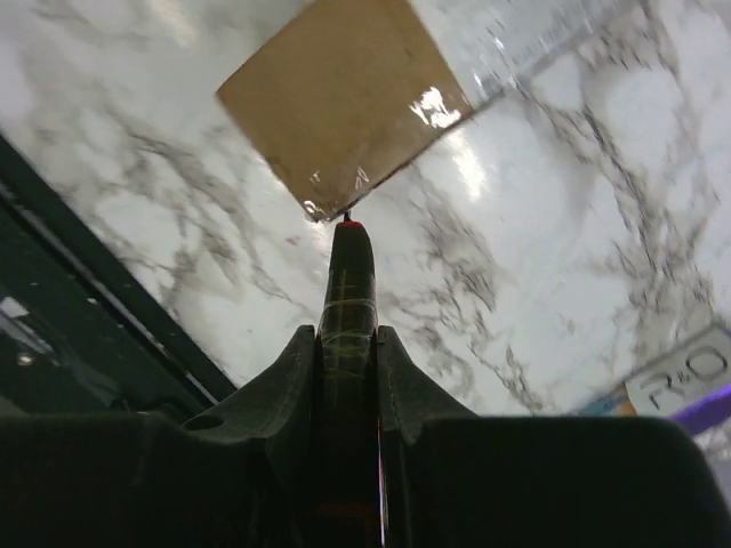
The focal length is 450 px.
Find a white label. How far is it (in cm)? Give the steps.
Location: (697, 370)
Endpoints: (671, 354), (698, 400)
Size in the image = sqrt((698 - 671)^2 + (400 - 354)^2) = 53 px
Physical size ≈ 4.2 cm
Distance from the camera = focal length * physical size / size in the image = 450 * 4.2 / 53 = 35.7 cm
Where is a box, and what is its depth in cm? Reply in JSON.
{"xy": [361, 80], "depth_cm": 17.8}
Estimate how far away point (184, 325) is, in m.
0.326
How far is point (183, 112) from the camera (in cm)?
25.0
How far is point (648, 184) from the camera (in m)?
0.289
